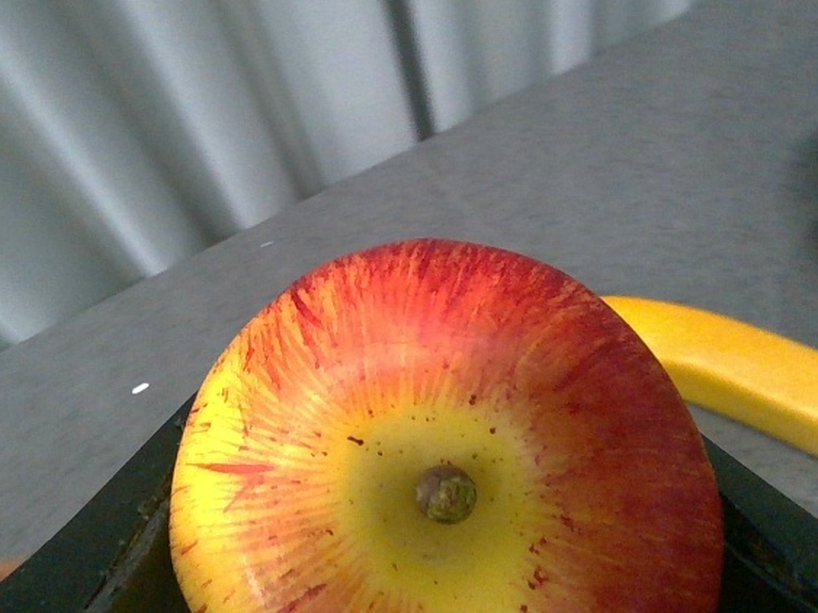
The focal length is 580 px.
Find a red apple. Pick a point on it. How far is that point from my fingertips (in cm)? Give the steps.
Where the fingertips would meet: at (403, 395), depth ≈ 10.2 cm
Red apple: at (449, 440), depth ≈ 6.5 cm
Forward = object depth − fingertip depth = 6.5 − 10.2 = -3.7 cm
Right of the fingertips ≈ 0.2 cm
Down from the fingertips ≈ -0.2 cm
Distance = √(forward² + right² + down²) = √((-3.7)² + 0.2² + (-0.2)²) = 3.7 cm
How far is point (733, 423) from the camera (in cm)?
25.3
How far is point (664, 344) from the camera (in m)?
0.252
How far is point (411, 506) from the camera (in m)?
0.064
